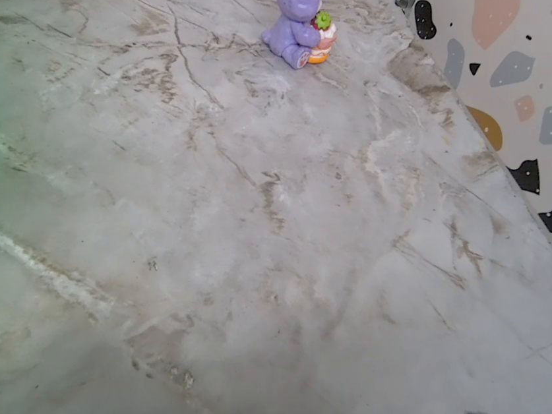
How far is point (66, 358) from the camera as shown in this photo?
0.153 metres

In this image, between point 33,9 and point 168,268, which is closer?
point 168,268

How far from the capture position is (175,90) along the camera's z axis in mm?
251

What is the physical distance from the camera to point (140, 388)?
0.155 meters

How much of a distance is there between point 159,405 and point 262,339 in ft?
0.149

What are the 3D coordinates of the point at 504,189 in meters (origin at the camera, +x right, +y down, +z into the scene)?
(0.141, -0.011, 0.286)

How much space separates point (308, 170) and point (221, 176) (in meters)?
0.050

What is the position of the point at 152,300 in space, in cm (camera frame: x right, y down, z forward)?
(-4.9, 3.4, 17.4)

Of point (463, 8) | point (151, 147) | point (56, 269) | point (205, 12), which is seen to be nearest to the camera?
point (56, 269)

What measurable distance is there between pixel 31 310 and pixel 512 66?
1.261ft

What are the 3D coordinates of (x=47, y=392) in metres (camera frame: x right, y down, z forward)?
(-0.076, 0.057, 0.145)

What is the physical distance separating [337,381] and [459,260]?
0.328ft

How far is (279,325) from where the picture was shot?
0.186 metres

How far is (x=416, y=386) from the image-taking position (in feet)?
0.619

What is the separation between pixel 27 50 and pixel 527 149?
363 mm

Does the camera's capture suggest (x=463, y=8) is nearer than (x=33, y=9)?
No

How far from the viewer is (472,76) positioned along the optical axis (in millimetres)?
413

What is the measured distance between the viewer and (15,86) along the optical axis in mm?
217

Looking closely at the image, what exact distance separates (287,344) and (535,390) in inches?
4.48

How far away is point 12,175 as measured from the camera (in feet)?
0.614

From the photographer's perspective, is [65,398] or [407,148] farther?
[407,148]

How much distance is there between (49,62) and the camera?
234 millimetres

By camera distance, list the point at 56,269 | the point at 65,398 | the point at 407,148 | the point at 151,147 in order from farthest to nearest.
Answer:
the point at 407,148, the point at 151,147, the point at 56,269, the point at 65,398
